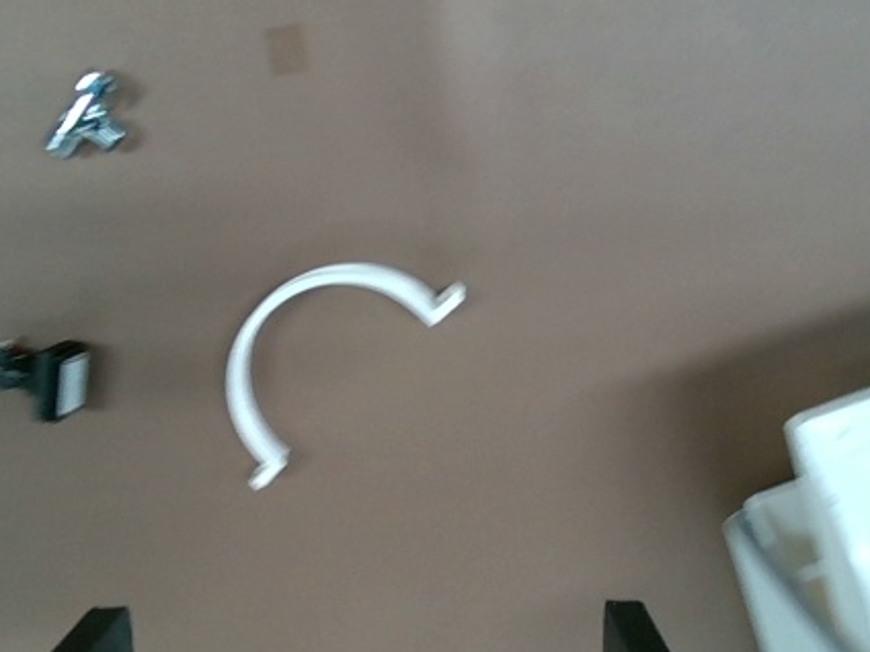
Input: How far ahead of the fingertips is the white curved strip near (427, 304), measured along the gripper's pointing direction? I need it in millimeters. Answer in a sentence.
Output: The axial distance from the jaws to the white curved strip near (427, 304) is 382 mm.
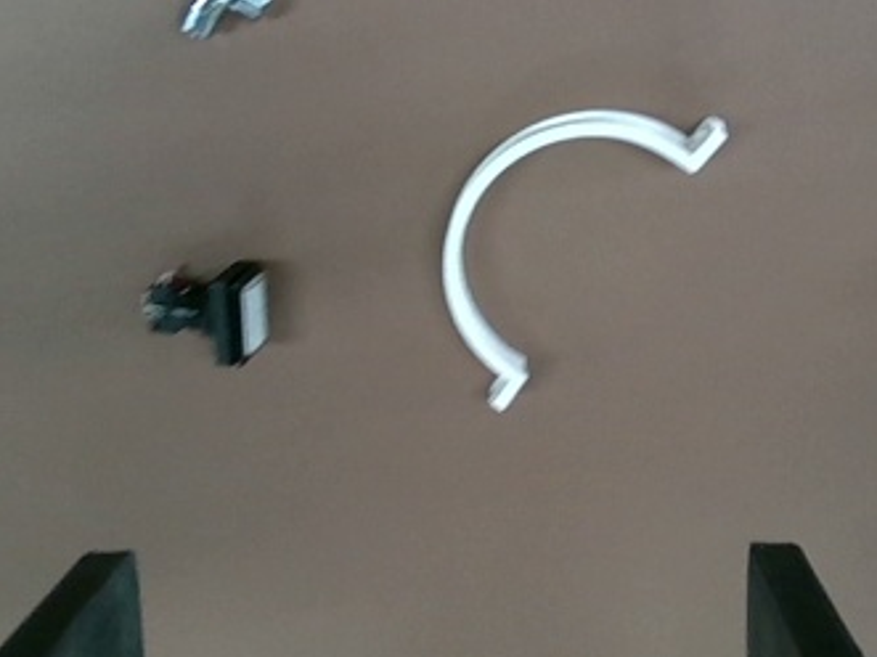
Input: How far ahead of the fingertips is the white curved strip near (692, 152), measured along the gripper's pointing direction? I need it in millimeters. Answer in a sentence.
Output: The axial distance from the jaws to the white curved strip near (692, 152) is 381 mm.
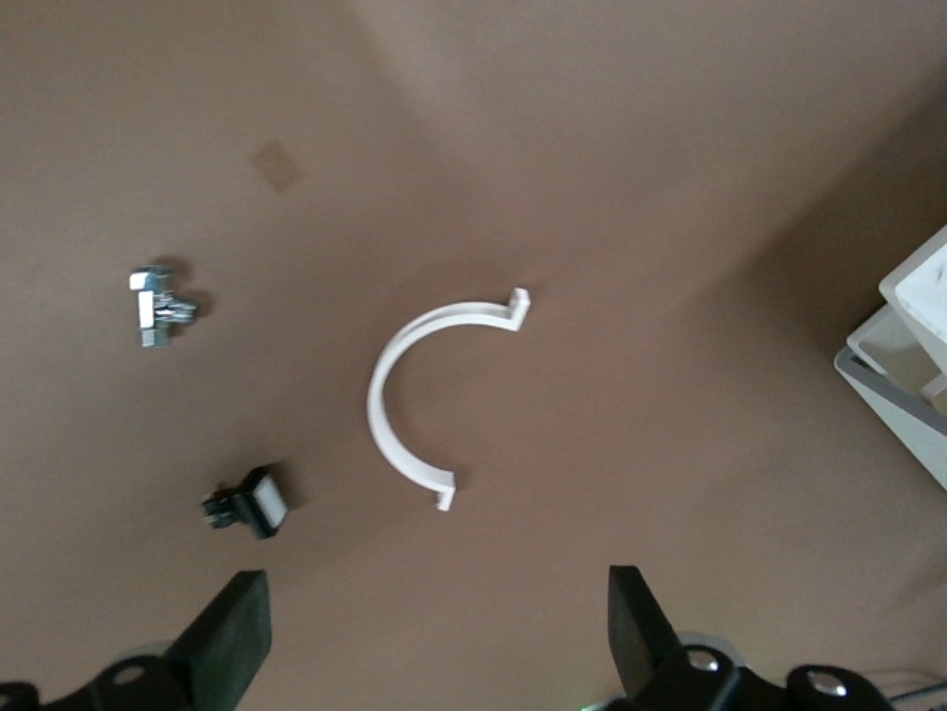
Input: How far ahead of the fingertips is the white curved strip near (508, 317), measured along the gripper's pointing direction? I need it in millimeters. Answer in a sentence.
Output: The axial distance from the jaws to the white curved strip near (508, 317) is 274 mm.
